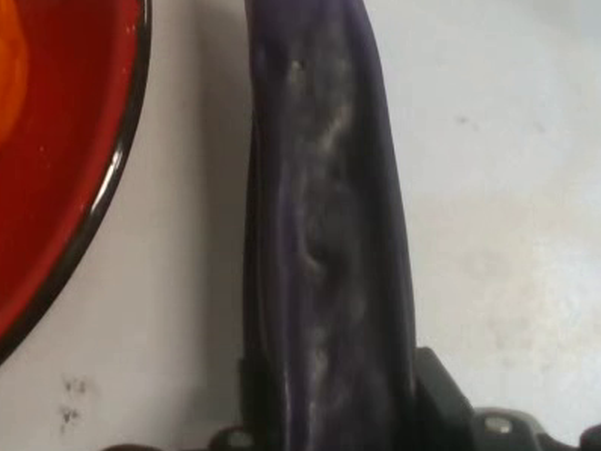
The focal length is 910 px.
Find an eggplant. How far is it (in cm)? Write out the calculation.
Position in the image: (329, 326)
Endpoints: (246, 223), (401, 212)
Size in the image = sqrt((401 - 246)^2 + (223 - 212)^2) = 155 px
Real size ≈ 2.9 cm
Distance = focal length * real size / size in the image = 910 * 2.9 / 155 = 17.0 cm
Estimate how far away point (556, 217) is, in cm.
23.5
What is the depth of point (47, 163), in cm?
23.2
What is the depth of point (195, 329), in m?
0.230
